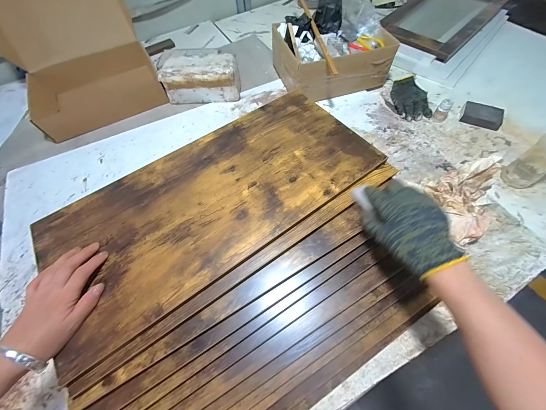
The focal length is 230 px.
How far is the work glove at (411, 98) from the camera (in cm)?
73.6
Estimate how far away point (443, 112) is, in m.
0.65
